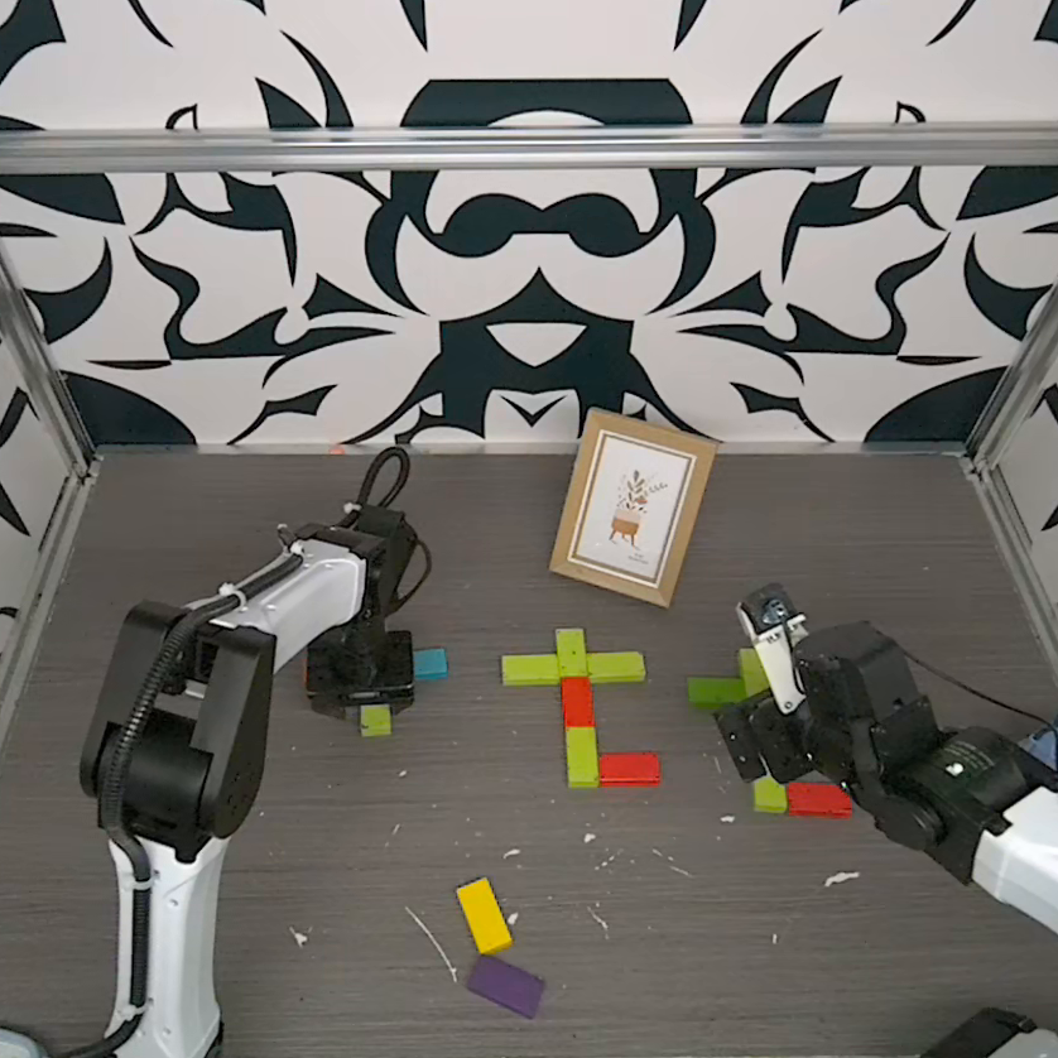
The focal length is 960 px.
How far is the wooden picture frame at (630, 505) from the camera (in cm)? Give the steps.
Physical size ~ 19.5 cm
Edges: (605, 588), (655, 422)
Size in the image = sqrt((655 - 605)**2 + (588 - 422)**2) = 173 px
Distance from the camera = focal length * physical size / size in the image = 960 * 19.5 / 173 = 108.2 cm
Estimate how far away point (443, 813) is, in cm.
93.3
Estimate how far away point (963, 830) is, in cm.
54.6
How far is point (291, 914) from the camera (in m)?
0.87
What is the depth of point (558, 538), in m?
1.08
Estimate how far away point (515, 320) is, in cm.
111.7
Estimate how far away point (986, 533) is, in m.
1.19
